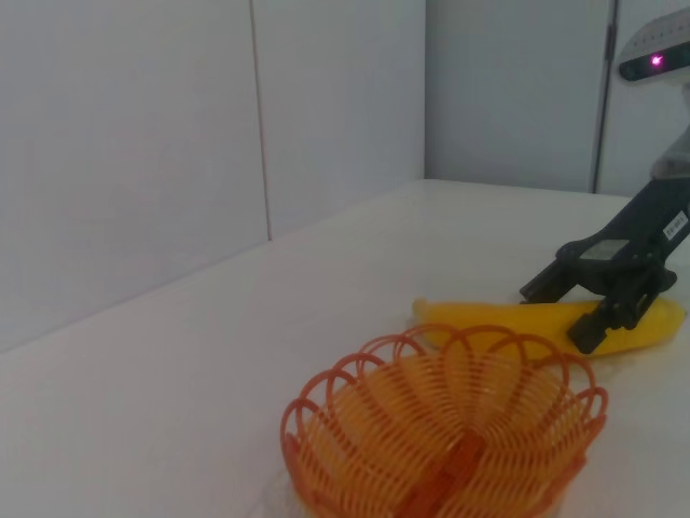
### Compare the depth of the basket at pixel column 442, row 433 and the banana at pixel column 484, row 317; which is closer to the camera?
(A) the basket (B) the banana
(A) the basket

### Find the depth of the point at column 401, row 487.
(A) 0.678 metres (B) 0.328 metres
(B) 0.328 metres

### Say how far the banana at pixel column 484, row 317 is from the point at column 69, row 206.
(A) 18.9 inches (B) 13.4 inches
(B) 13.4 inches

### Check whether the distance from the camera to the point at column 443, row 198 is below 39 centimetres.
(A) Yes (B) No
(B) No

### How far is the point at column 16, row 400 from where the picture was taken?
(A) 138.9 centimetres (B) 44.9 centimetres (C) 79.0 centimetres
(B) 44.9 centimetres

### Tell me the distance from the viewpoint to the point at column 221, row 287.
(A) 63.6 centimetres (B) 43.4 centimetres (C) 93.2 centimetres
(A) 63.6 centimetres

